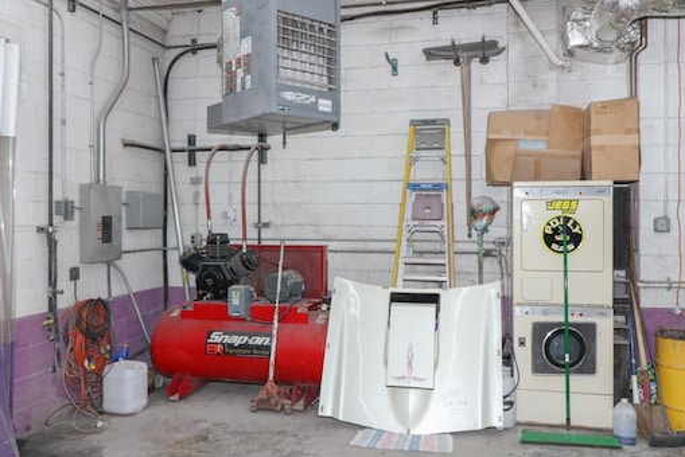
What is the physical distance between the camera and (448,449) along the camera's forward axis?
147 inches

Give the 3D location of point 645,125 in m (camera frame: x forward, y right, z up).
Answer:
(4.52, 2.28, 0.78)

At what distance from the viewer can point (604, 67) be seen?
4783 mm

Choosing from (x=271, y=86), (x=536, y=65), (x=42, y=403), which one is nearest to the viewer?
(x=271, y=86)

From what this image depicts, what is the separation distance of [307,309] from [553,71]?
2.81m

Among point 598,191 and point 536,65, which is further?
point 536,65

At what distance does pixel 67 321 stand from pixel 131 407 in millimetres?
774

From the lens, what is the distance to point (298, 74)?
11.8 feet

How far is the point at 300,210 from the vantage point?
18.1 feet

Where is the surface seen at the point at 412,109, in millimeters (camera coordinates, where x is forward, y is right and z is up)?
(5250, 616, 1051)

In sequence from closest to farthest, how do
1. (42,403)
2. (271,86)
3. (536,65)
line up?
(271,86)
(42,403)
(536,65)

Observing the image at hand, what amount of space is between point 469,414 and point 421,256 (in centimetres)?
141

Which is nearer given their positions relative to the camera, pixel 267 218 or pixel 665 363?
pixel 665 363

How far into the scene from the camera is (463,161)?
5126mm

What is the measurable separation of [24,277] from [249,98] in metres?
1.95

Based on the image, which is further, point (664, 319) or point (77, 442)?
point (664, 319)

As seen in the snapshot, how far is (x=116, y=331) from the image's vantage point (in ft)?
16.4

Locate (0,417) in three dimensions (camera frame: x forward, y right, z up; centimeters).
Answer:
(326, -186, -103)

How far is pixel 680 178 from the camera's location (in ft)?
14.7

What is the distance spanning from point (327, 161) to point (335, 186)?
23cm

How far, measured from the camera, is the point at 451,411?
158 inches

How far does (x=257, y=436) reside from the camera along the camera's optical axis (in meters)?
3.97

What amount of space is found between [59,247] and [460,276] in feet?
10.4
